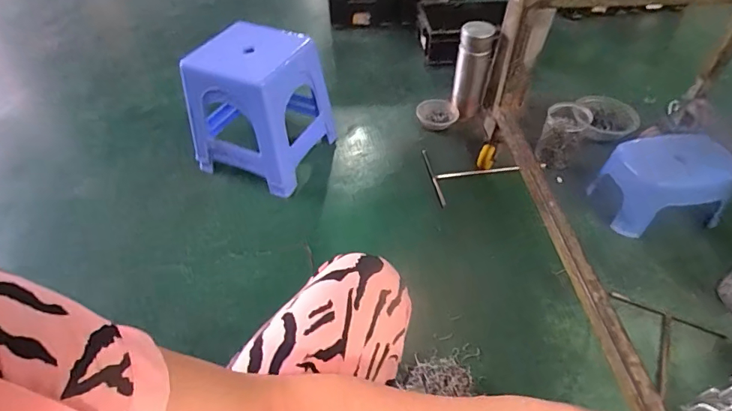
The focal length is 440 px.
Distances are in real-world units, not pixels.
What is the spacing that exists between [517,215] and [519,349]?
32.7 centimetres

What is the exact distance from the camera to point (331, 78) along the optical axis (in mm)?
1375

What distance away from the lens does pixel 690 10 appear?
1.802 meters

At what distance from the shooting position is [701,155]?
0.945 m

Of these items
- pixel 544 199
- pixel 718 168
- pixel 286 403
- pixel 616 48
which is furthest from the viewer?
pixel 616 48

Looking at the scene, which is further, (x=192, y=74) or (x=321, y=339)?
(x=192, y=74)

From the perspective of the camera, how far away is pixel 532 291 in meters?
0.879

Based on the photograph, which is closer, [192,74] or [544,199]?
[544,199]

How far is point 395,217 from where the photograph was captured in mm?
1065

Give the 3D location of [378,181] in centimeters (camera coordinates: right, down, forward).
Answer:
(3.1, -6.1, 111.7)

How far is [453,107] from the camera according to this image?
127.5cm

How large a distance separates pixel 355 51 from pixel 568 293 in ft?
3.354

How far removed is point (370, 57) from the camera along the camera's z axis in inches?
57.53

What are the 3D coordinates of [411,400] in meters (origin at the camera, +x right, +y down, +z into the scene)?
(0.037, 0.159, 0.363)

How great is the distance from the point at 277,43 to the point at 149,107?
69.3 centimetres

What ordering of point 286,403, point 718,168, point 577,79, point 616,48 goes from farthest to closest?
point 616,48 → point 577,79 → point 718,168 → point 286,403

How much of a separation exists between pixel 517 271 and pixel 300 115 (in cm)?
70.1

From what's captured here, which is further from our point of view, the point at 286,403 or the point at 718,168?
the point at 718,168

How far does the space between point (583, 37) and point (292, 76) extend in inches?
48.87

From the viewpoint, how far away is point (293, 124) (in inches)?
49.20

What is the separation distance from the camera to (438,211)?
108.4 centimetres

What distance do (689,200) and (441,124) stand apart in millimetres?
593

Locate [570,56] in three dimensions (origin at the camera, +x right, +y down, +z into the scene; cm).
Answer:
(69.6, -50.7, 151.0)
